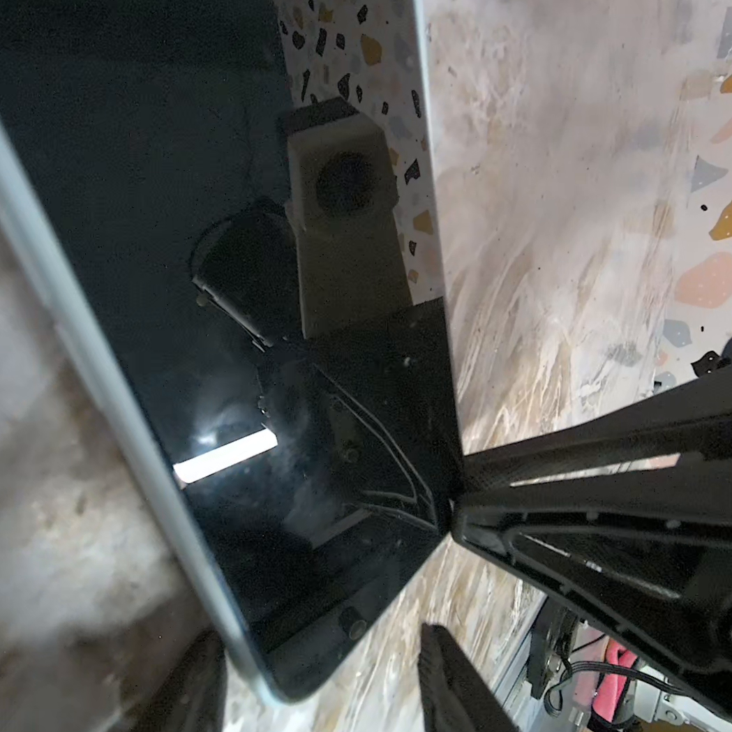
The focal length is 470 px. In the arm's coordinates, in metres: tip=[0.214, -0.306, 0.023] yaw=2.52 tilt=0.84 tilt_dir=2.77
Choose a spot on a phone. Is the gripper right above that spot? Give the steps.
Phone: pixel (117, 26)
Going straight down, the gripper lands at: (284, 637)
Gap right in the image ≈ -0.021 m
Gap up in the image ≈ 0.100 m
Image right, in the arm's axes = (cos(yaw), sin(yaw)) = (cos(2.52), sin(2.52)) = (-0.813, 0.582)
Image up, in the arm's axes = (-sin(yaw), cos(yaw)) = (-0.582, -0.813)
Move = gap right * image right + gap up * image up = -0.021 * (-0.813, 0.582) + 0.100 * (-0.582, -0.813) = (-0.041, -0.094) m
New position = tip + move = (0.214, -0.306) + (-0.041, -0.094) = (0.173, -0.400) m
Length of the move = sqrt((-0.041)^2 + (-0.094)^2) = 0.103 m
Lined up (within 0.02 m)? 0.103 >= 0.02, so no
